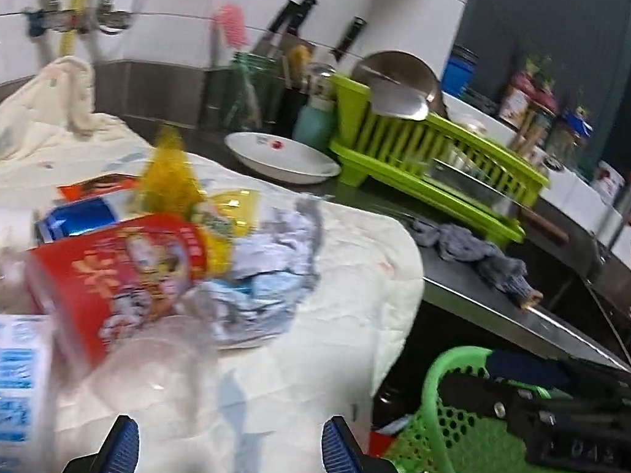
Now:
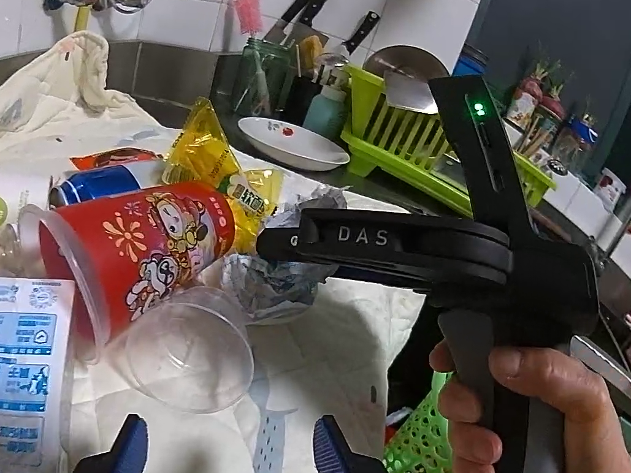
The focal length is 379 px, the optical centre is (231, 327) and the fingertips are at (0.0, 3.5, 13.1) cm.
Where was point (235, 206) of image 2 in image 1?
[207, 233]
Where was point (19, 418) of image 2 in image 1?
[4, 448]
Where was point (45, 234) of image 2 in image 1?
[27, 271]
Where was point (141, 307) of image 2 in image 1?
[118, 339]
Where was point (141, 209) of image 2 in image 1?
[113, 246]
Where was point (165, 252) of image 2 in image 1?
[138, 286]
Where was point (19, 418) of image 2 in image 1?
[5, 447]
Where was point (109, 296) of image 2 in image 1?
[84, 332]
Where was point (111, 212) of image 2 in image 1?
[83, 251]
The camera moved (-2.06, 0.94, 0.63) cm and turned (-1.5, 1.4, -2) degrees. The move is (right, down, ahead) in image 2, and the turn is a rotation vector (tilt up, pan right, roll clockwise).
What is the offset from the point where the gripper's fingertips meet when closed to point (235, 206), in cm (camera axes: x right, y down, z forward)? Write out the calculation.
Match in image 1: (207, 233)
Lens distortion: small
Without the rotation = (207, 233) rotated by (1.5, -1.4, 2) degrees = (201, 221)
Disparity in x = 201 − 235 = -34 px
Pixels from centre = 201 − 231 = -30 px
Depth = (focal length × move right − pixels from centre × move ahead) / disparity = (379 × (-2.06) − (-30) × 0.63) / (-34) = (-780.74 − (-18.9)) / (-34) = -761.84 / (-34) = 22.4 cm
Right of the camera ≈ 0.3 cm
Down from the camera ≈ -7.5 cm
From the fingertips = (right, down, depth) − fingertips = (0.3, -7.5, 22.4) − (0.0, 3.5, 13.1) = (0.3, -11.0, 9.3) cm
Would the fingertips close on that exact spot? no
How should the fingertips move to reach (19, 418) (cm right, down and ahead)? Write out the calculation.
Match in image 1: (4, 448)
Lens distortion: too large to triangulate
Estimated depth ≈ 13.0 cm
Right of the camera ≈ -8.4 cm
Down from the camera ≈ 3.6 cm
From the fingertips = (right, down, depth) − fingertips = (-8.4, 3.6, 13.0) − (0.0, 3.5, 13.1) = (-8.4, 0.1, -0.1) cm
Would the fingertips close on that exact spot? no
